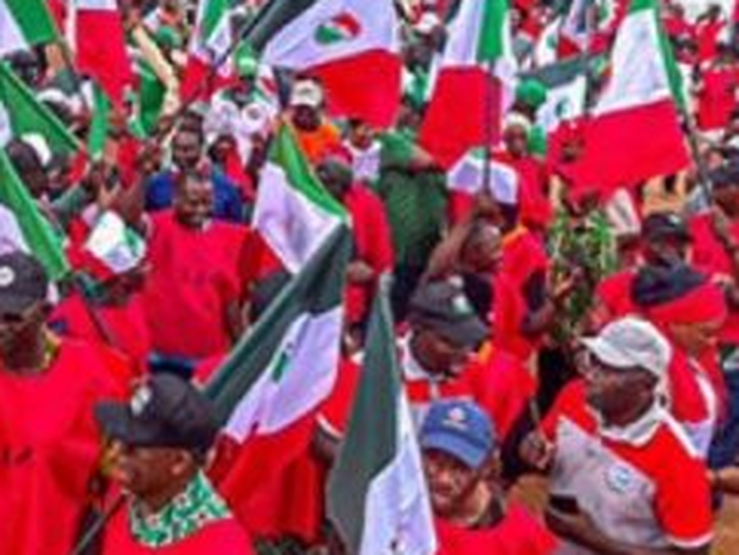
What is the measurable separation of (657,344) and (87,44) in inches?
232

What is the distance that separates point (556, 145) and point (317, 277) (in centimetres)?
644

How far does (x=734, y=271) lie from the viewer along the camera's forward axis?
6.31 metres

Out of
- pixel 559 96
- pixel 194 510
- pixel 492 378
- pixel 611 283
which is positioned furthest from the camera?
pixel 559 96

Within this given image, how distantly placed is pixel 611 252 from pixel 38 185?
3.26 meters

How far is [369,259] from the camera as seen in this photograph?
6.90 m

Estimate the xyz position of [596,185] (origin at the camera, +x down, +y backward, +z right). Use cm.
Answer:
(-51, -704, 124)

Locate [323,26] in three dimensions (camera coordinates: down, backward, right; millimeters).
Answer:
(-1330, -6401, -261)

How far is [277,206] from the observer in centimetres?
590

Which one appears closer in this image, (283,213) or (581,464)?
(581,464)

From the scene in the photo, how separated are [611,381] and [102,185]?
4.64 metres

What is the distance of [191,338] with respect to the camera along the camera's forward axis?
584 centimetres

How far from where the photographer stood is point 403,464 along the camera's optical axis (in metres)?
3.08

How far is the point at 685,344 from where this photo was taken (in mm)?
5242

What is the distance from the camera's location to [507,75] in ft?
28.7

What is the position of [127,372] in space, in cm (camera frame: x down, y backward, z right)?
(34, -419, -87)

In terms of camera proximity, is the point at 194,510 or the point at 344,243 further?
the point at 344,243

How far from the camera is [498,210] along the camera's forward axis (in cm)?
695

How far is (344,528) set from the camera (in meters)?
3.27

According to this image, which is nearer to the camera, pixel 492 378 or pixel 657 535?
pixel 657 535

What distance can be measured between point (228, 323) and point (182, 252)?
422 mm

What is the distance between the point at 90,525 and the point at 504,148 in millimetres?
5071

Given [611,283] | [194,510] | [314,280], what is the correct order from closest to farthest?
[194,510]
[314,280]
[611,283]
